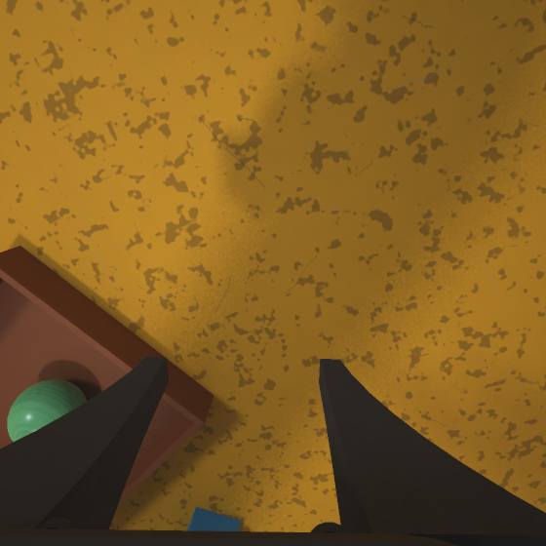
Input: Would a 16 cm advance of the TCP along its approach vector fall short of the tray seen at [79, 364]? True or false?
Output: False
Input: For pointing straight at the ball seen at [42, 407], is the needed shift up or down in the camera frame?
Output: Down
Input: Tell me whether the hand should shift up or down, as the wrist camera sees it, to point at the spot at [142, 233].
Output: Up
